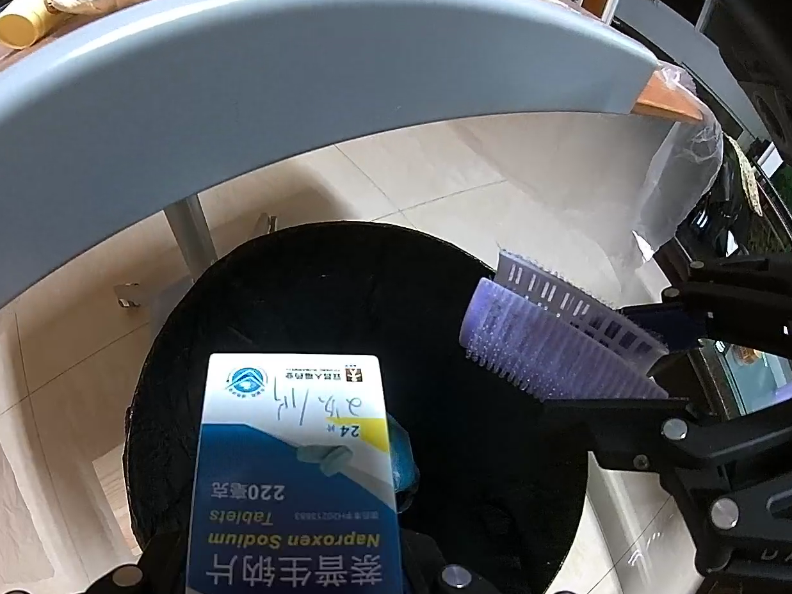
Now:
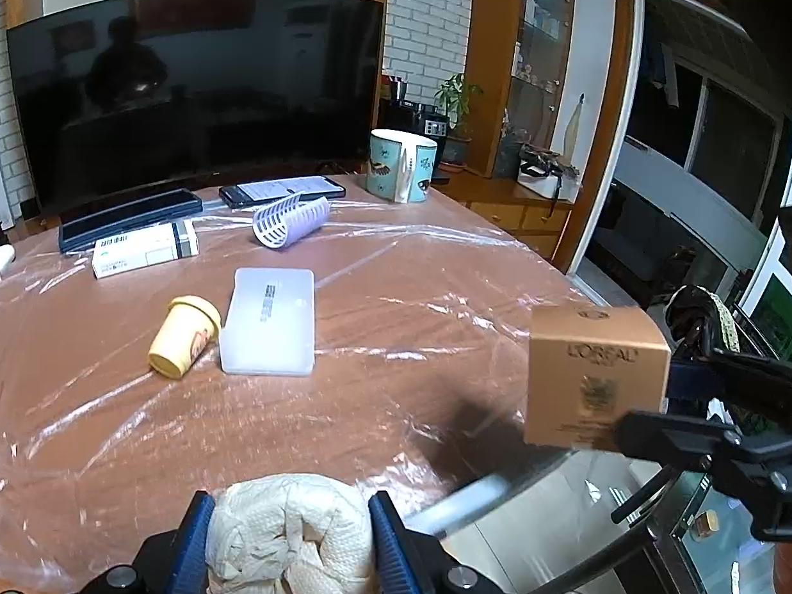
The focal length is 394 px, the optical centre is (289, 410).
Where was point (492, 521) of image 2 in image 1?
hidden
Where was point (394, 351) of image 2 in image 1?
out of view
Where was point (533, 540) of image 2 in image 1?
hidden
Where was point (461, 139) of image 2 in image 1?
out of view
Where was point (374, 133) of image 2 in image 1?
out of view
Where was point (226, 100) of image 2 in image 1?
out of view
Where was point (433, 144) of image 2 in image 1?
out of view
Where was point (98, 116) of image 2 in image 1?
out of view
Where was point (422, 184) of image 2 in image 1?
out of view
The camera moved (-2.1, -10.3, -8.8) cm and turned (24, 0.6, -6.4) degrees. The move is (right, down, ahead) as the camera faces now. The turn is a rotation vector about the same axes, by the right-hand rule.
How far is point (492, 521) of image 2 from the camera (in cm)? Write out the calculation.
Match in image 1: hidden, so can't triangulate
Depth ≈ 100.4 cm
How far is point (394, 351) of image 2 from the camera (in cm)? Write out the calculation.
Match in image 1: out of view, so can't triangulate
Depth ≈ 24.6 cm
